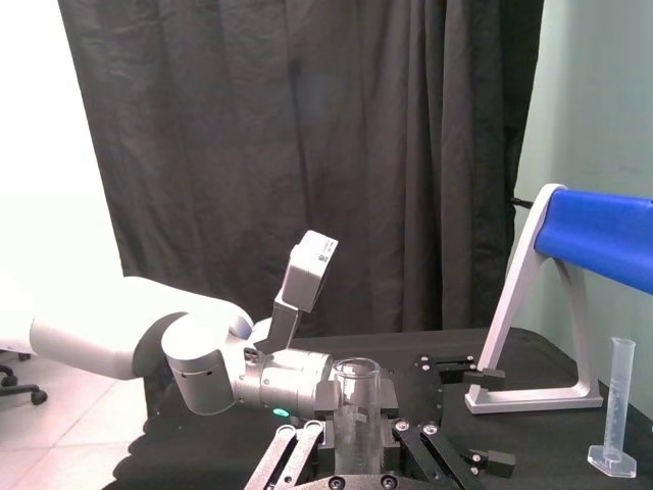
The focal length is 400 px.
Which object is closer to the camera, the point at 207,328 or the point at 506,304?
the point at 207,328

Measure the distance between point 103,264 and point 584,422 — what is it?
1780 millimetres

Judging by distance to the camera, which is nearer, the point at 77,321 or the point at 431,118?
the point at 77,321

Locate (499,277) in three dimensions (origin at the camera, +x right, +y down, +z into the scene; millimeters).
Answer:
(358, 55, 849)

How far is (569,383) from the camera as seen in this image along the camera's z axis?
1.779 ft

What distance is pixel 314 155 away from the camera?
1.142 metres

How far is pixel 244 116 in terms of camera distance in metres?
1.140

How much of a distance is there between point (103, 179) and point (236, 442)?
39.77 inches

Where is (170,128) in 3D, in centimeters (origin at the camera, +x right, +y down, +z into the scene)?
(-47.0, -36.3, 117.8)

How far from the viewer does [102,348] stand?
0.373 meters

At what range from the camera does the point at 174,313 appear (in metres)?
0.397

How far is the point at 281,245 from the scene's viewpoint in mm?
1202

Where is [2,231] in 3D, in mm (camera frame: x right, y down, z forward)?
(-1436, -88, 1742)

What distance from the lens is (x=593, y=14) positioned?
90.7 centimetres

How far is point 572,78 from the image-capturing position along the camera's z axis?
98.9 cm

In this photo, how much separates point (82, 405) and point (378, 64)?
5.824ft

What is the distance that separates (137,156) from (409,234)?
836 millimetres

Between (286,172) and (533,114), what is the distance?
750mm

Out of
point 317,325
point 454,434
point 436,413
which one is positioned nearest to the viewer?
point 436,413

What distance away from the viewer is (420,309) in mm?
1008

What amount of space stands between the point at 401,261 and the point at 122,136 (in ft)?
2.949

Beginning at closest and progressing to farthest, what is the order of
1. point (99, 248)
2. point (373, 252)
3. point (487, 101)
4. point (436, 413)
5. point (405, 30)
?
1. point (436, 413)
2. point (487, 101)
3. point (405, 30)
4. point (373, 252)
5. point (99, 248)

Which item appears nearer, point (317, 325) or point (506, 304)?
point (506, 304)
